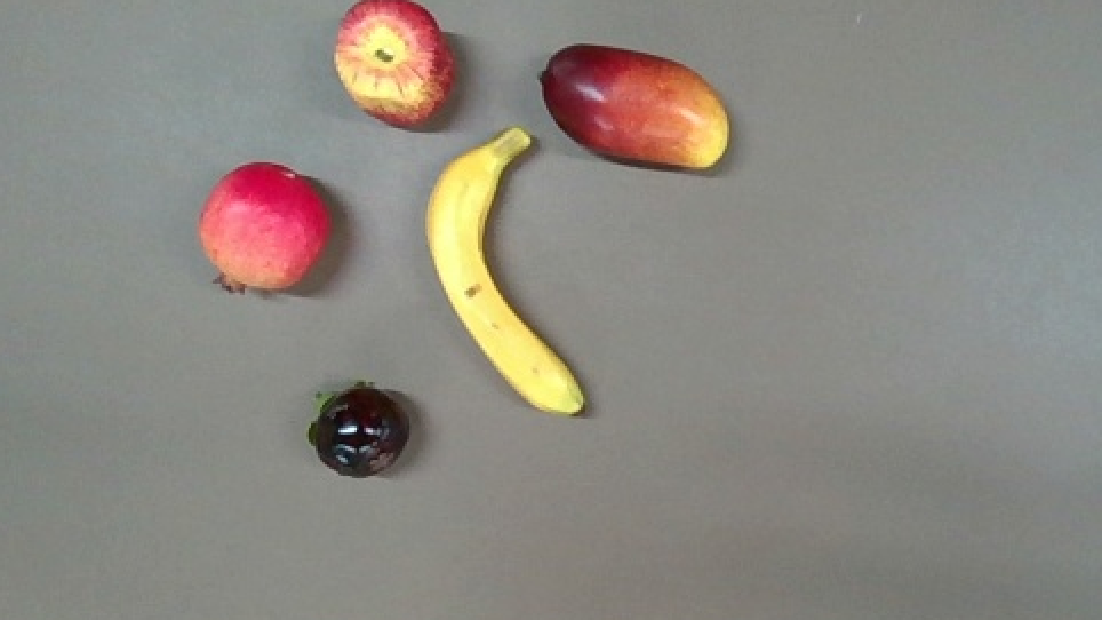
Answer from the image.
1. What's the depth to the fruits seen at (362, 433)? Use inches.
22.6 inches
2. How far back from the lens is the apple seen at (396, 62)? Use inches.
20.8 inches
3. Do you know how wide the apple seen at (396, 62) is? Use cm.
7.0 centimeters
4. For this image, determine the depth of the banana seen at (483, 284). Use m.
0.570 meters
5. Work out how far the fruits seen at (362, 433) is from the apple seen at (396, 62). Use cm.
23.0 centimeters
